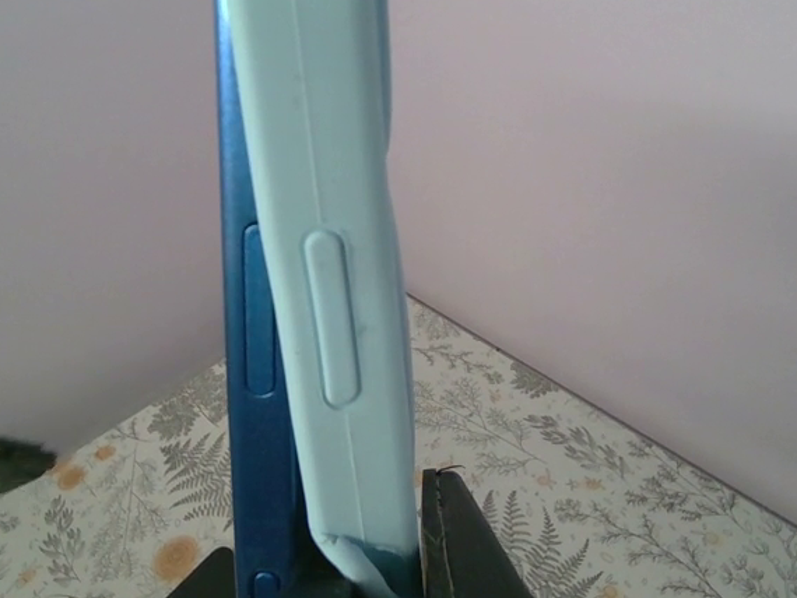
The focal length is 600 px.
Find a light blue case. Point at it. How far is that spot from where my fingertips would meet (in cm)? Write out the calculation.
Where the fingertips would meet: pixel (401, 510), depth ≈ 9.5 cm
Light blue case: pixel (306, 4), depth ≈ 4.7 cm
Ahead = object depth - fingertip depth = 4.7 - 9.5 = -4.8 cm
Right of the fingertips ≈ -0.8 cm
Down from the fingertips ≈ -5.7 cm
Total distance = sqrt(ahead^2 + right^2 + down^2) = sqrt((-4.8)^2 + (-0.8)^2 + (-5.7)^2) = 7.5 cm
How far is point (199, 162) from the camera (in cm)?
67.4
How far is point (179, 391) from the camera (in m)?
0.697
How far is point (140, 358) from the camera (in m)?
0.724
